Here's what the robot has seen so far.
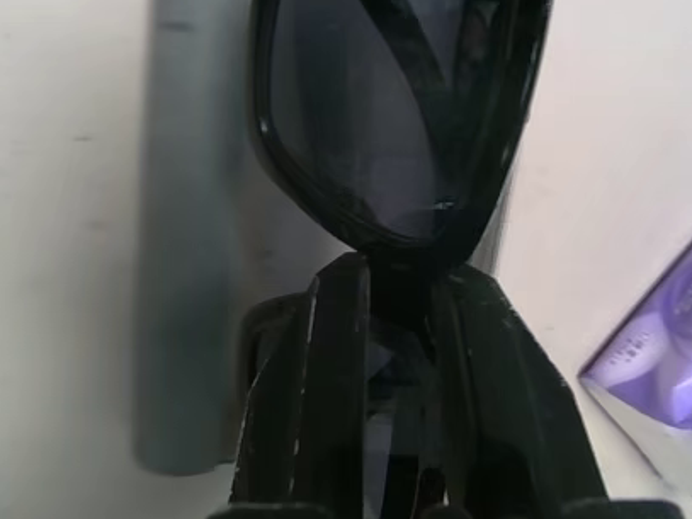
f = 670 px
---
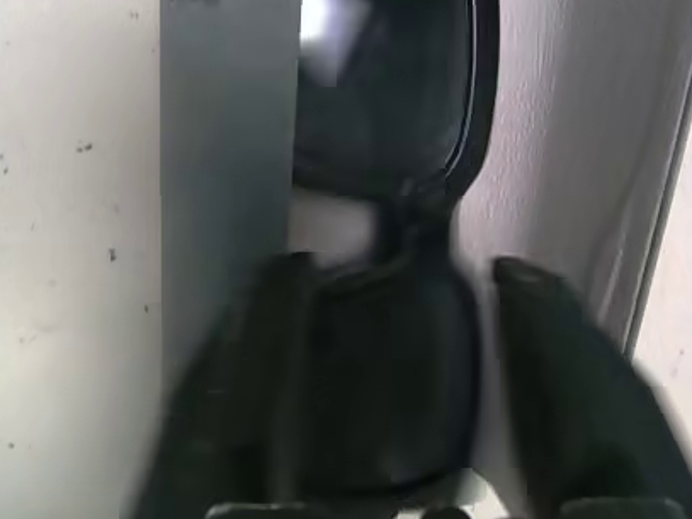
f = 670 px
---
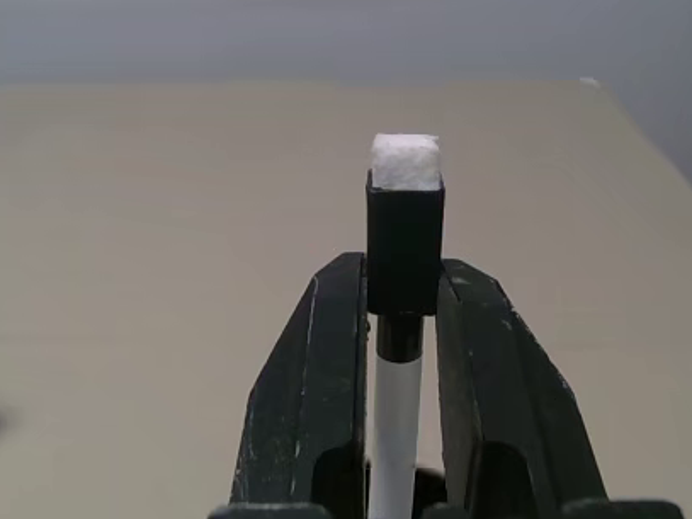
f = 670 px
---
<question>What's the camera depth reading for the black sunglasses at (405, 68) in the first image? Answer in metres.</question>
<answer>0.113m</answer>
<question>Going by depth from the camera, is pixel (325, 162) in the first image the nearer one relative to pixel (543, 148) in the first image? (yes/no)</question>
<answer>Yes</answer>
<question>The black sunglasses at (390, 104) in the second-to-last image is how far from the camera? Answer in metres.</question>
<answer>0.136m</answer>
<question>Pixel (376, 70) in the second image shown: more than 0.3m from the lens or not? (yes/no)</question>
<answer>No</answer>
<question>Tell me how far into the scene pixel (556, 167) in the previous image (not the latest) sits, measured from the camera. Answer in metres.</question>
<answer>0.147m</answer>
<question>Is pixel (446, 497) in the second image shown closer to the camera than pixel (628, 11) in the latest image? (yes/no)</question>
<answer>Yes</answer>
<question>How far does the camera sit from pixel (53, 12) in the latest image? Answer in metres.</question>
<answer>1.329m</answer>
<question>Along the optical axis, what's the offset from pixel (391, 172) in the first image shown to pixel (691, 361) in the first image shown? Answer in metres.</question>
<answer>0.133m</answer>
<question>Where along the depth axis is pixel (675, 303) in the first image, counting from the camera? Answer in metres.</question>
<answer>0.270m</answer>
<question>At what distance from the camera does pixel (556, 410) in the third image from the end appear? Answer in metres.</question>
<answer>0.089m</answer>
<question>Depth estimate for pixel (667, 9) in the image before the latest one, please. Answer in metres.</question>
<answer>0.112m</answer>
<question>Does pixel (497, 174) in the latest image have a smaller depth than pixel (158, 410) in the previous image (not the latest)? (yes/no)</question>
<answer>No</answer>
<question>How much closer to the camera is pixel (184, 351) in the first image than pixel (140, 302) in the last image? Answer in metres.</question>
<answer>0.351m</answer>
